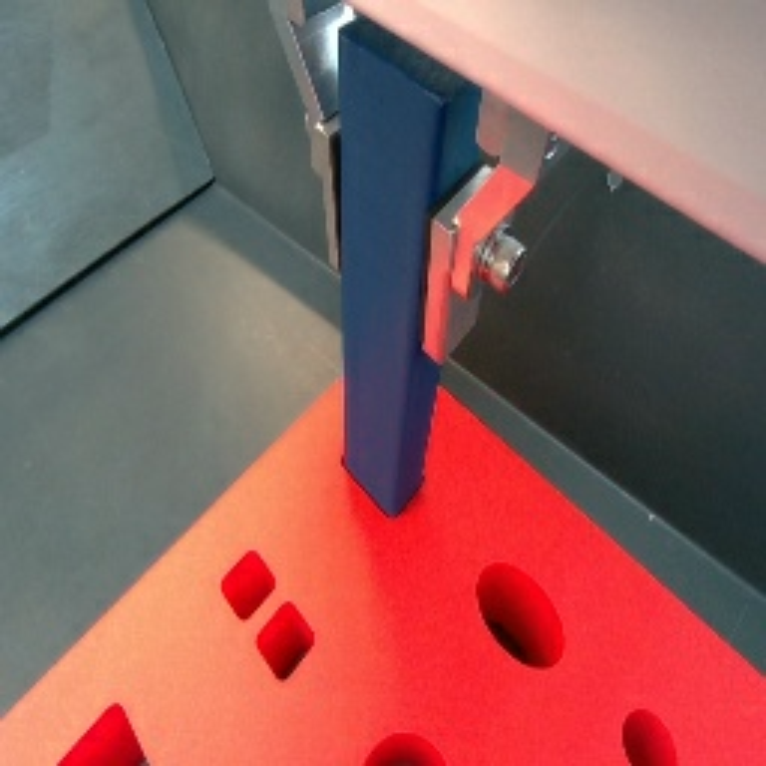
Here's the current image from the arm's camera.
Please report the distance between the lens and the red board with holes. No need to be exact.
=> 218 millimetres.
